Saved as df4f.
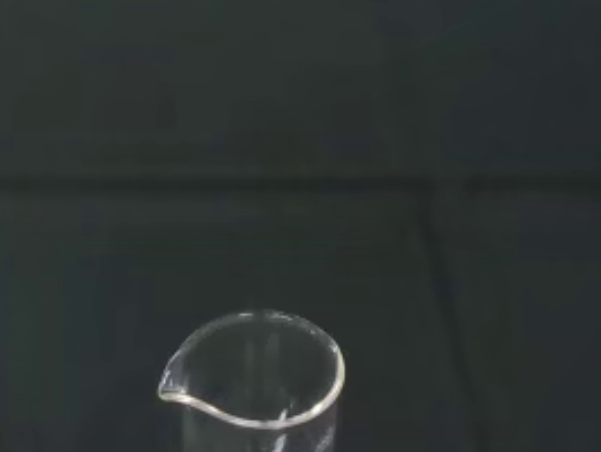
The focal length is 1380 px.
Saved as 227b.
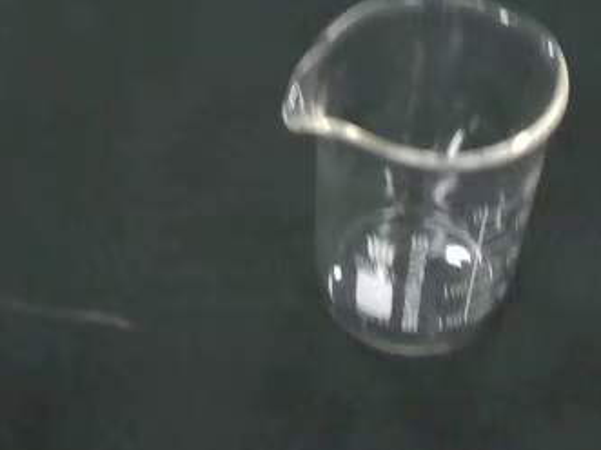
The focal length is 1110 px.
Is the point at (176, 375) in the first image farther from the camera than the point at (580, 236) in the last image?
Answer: Yes.
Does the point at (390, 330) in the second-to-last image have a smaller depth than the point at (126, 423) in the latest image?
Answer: No.
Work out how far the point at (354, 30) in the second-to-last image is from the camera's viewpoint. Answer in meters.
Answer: 0.935
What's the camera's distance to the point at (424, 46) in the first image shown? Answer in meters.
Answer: 0.923
